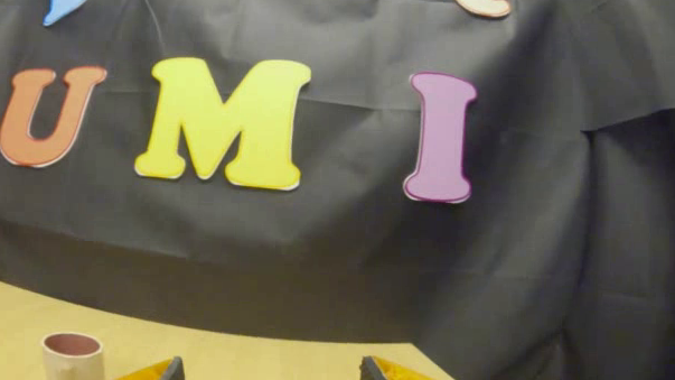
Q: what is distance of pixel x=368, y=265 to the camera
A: Roughly 72.8 cm from the viewpoint.
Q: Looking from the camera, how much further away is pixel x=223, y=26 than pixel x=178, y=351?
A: That's about 21.9 cm.
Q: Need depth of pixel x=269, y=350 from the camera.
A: Roughly 63.4 cm.
